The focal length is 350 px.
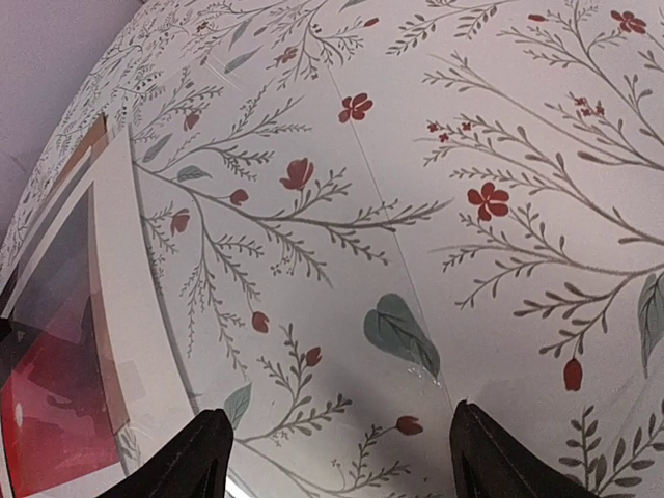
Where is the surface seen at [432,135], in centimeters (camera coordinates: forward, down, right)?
(13.0, -4.3, 3.8)

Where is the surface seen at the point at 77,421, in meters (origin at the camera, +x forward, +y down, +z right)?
(0.175, 0.118, -0.173)

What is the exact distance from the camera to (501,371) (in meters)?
0.10

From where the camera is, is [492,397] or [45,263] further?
[45,263]

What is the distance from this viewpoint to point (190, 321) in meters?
0.15

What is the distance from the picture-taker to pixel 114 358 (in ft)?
0.56

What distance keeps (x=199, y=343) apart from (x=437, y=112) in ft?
0.47

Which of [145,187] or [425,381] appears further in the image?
[145,187]

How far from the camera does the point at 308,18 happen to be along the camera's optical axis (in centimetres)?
19.1

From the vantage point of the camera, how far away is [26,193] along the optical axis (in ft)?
1.25

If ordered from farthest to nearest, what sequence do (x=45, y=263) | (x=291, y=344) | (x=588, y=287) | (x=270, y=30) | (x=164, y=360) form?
1. (x=45, y=263)
2. (x=270, y=30)
3. (x=164, y=360)
4. (x=291, y=344)
5. (x=588, y=287)

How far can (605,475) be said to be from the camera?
0.07 metres

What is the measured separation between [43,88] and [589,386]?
0.69 meters

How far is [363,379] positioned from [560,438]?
2.68 inches

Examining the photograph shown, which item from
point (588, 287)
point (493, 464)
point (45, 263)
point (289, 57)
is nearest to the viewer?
point (493, 464)

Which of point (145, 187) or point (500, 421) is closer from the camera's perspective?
point (500, 421)

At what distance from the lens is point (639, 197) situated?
8.9 centimetres

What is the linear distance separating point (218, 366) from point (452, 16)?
0.20 meters

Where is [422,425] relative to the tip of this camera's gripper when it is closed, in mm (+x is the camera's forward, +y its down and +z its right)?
(7, 4, 27)

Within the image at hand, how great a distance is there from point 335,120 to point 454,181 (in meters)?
0.06

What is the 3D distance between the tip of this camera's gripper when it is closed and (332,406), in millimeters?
21

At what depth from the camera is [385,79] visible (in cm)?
14.9

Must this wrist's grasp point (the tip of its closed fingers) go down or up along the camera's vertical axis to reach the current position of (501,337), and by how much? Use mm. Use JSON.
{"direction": "up", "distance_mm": 24}

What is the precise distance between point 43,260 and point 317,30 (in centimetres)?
31.8

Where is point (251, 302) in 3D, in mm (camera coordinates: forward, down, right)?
(142, 23, -34)

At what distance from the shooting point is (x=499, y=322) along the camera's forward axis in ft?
0.33

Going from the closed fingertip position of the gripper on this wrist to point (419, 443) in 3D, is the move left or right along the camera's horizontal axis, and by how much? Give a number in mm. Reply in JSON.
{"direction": "right", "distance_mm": 26}
